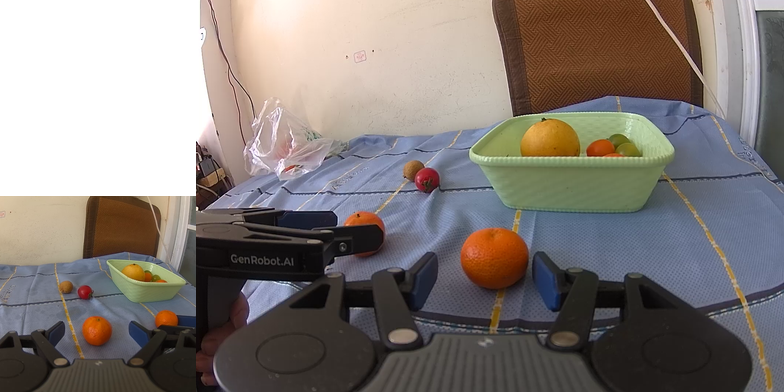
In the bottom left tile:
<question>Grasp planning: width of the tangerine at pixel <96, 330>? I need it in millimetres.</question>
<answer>37 mm</answer>
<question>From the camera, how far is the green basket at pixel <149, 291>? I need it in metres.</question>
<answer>0.240 m</answer>
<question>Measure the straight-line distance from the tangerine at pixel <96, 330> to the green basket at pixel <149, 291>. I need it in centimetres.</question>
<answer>14.5 cm</answer>
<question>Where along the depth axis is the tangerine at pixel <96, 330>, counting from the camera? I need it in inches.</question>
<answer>5.8 in</answer>
